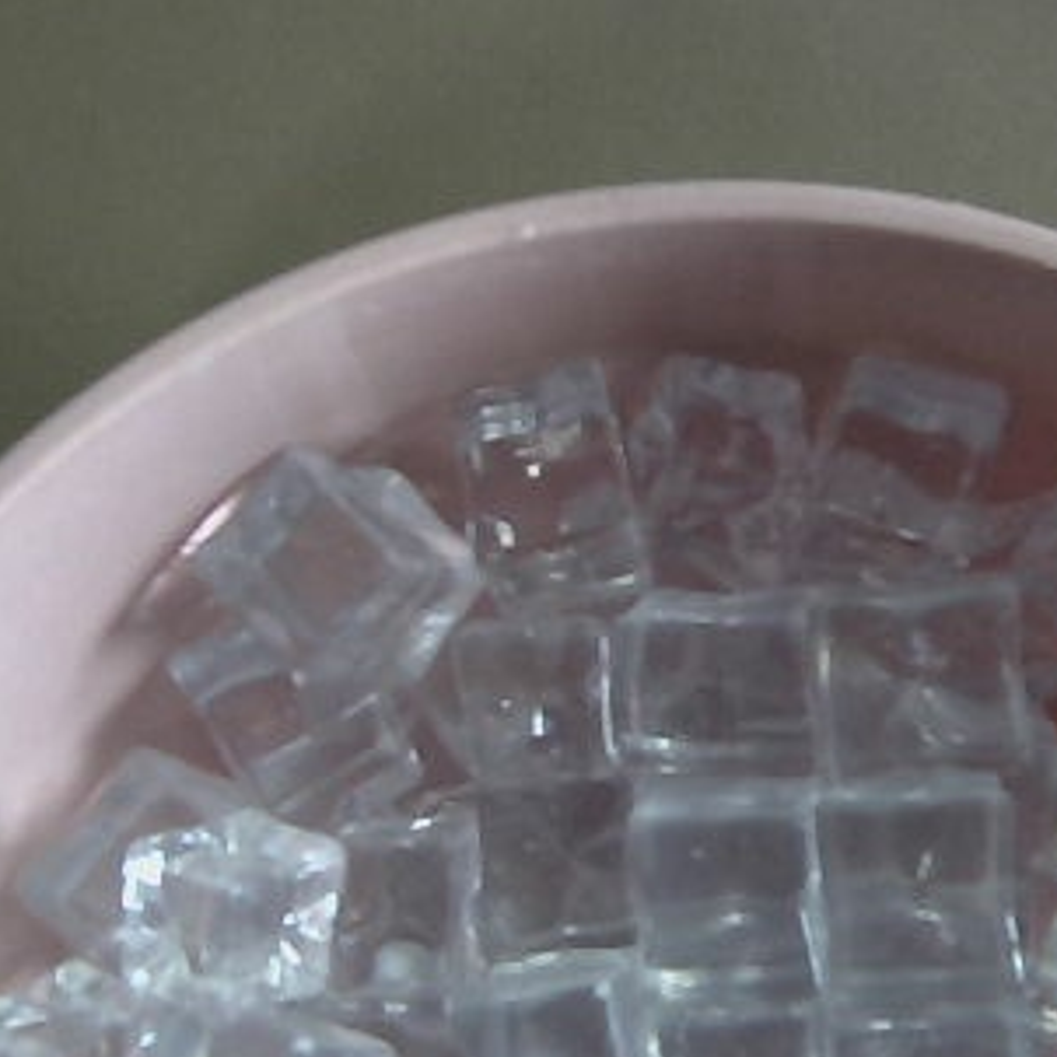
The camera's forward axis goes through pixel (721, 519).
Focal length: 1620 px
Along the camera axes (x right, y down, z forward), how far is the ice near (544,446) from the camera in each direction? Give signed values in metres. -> [-0.022, -0.009, 0.198]
